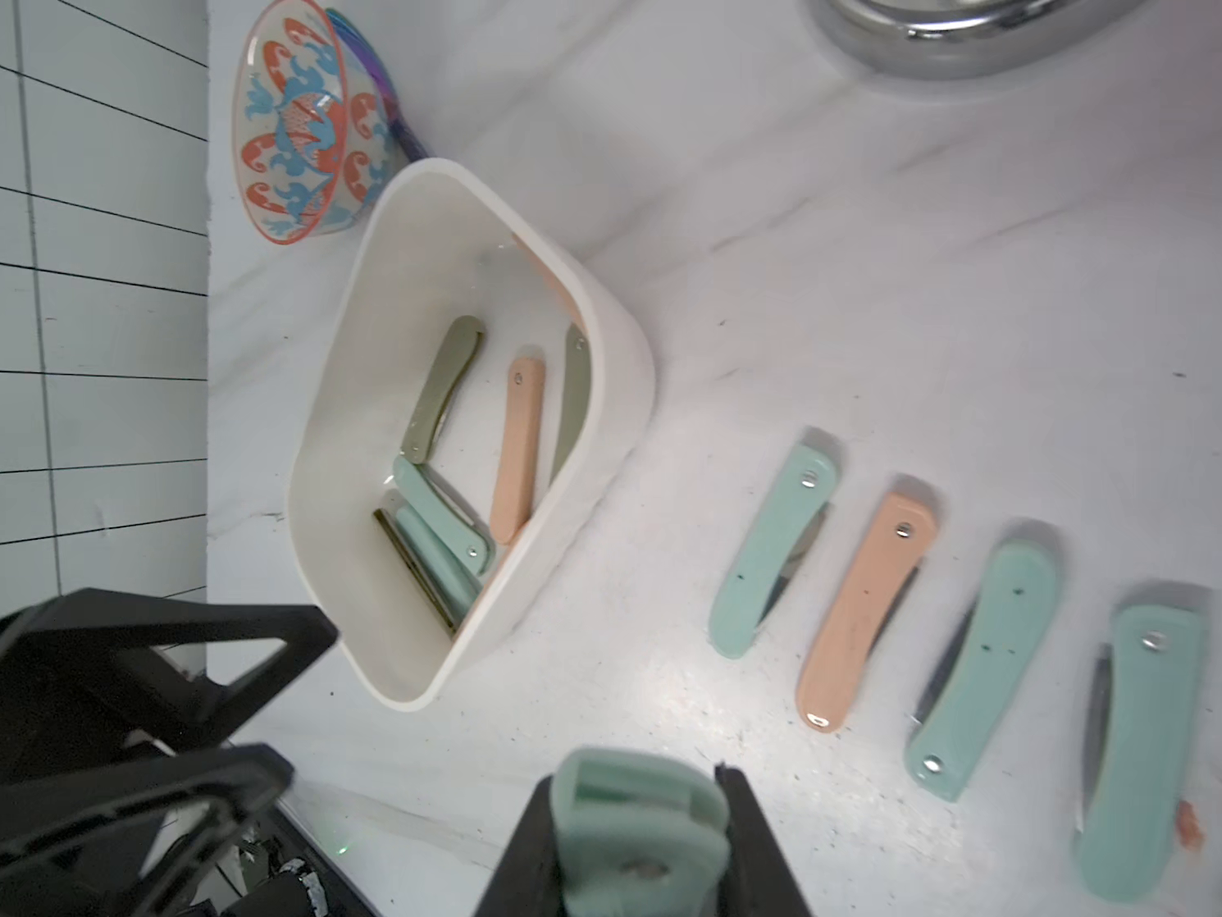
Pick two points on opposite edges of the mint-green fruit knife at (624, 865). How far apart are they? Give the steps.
True size ≈ 2.1 cm
Edge pixels: (559, 865), (728, 865)
Apparent size = 728 - 559 = 169 px
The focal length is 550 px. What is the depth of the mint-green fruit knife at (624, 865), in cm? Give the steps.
Depth = focal length * true size / apparent size = 550 * 2.1 / 169 = 6.8 cm
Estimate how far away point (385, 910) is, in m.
0.441
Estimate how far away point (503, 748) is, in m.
0.351
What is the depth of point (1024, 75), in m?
0.186
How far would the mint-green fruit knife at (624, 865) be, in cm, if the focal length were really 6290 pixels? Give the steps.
Depth = focal length * true size / apparent size = 6290 * 2.1 / 169 = 78.2 cm
